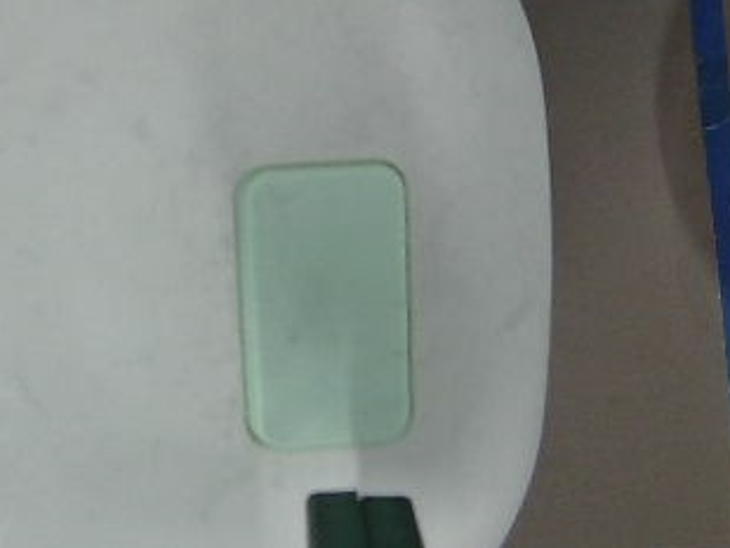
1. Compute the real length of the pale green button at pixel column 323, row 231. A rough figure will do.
Roughly 4 centimeters.
